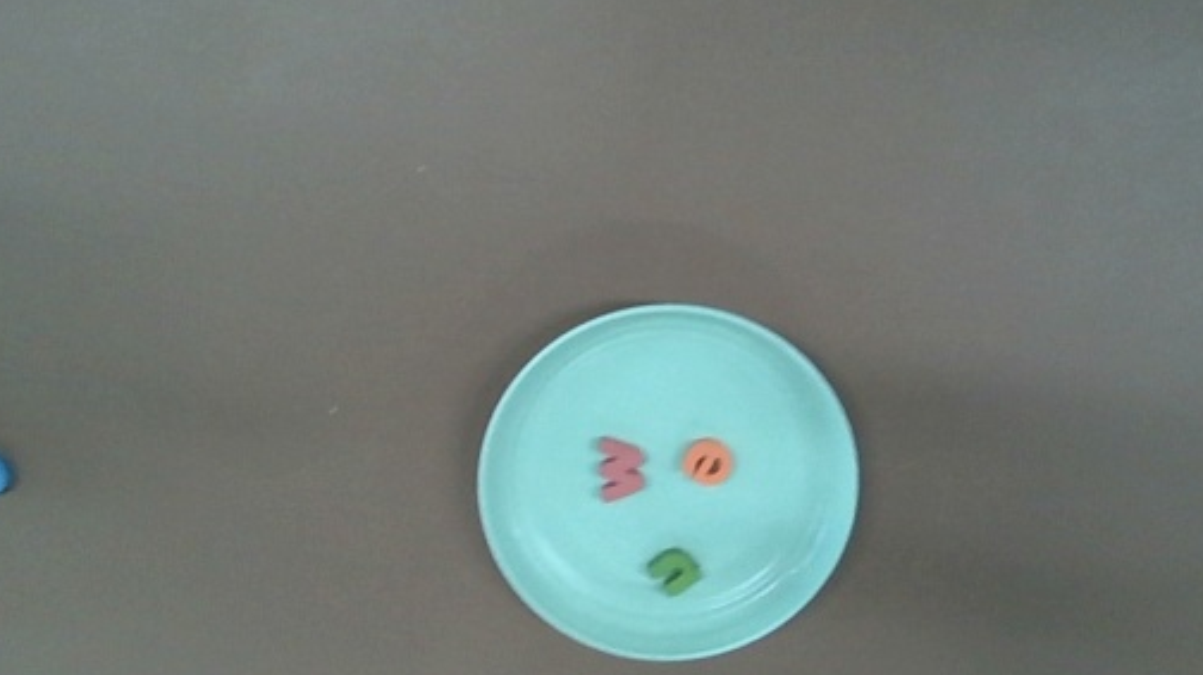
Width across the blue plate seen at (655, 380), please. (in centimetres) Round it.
roughly 20 centimetres
